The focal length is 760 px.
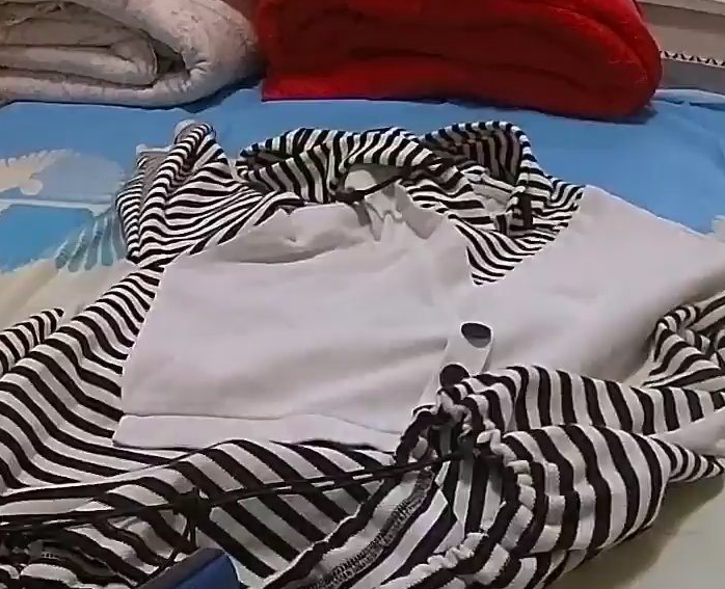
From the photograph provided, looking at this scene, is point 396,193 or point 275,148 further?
point 275,148

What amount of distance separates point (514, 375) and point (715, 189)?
0.556 metres

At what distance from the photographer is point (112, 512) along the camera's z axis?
0.334 meters

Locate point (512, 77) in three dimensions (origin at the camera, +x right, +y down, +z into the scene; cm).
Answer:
(20.3, -30.9, 105.6)

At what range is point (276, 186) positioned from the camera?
30.98 inches

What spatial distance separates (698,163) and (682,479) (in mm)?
645

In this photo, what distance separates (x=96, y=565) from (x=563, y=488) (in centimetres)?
22.0

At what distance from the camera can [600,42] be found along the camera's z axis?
0.989 metres

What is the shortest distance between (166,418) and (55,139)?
27.73 inches

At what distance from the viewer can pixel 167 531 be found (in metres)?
0.341

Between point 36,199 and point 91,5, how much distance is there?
432mm

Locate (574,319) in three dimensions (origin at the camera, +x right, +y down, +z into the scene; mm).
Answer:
(148, 17, 531)

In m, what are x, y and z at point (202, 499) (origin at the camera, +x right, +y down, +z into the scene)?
(-0.077, 0.094, 0.351)

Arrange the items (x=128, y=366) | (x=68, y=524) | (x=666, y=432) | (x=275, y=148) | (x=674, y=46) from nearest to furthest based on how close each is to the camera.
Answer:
(x=68, y=524)
(x=666, y=432)
(x=128, y=366)
(x=275, y=148)
(x=674, y=46)

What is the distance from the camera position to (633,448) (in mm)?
356

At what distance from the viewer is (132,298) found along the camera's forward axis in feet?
1.819

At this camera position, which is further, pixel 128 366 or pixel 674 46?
pixel 674 46

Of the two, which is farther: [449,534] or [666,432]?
[666,432]

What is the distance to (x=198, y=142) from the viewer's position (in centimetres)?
81.2

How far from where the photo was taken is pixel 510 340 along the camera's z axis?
51.7cm

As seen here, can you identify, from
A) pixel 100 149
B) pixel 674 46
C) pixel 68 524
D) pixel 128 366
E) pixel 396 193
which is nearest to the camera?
pixel 68 524

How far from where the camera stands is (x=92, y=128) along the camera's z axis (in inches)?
42.03

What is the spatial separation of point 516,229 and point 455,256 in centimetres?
12.3
